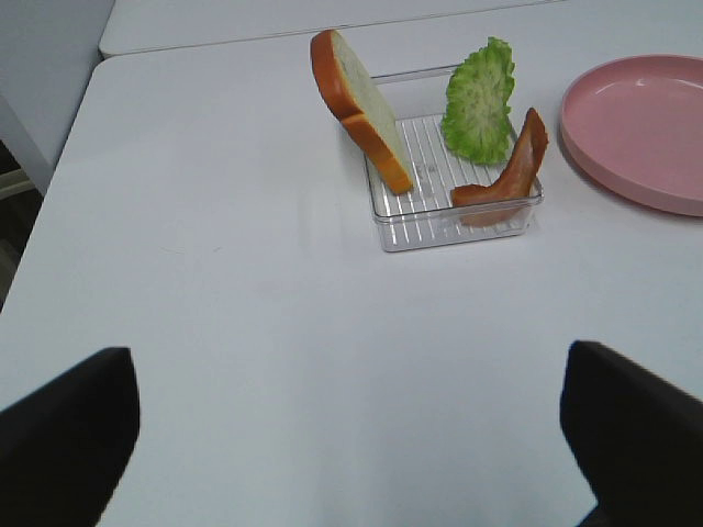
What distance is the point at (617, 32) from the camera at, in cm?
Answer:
From the viewpoint of this photo, the point at (617, 32) is 64 cm away.
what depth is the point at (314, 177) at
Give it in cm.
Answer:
The depth of the point at (314, 177) is 53 cm.
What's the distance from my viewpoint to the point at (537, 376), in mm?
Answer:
The camera sees the point at (537, 376) at a depth of 378 mm.
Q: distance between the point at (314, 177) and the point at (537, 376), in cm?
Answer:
The actual distance between the point at (314, 177) and the point at (537, 376) is close to 27 cm.
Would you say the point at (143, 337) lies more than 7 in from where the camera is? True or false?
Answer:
true
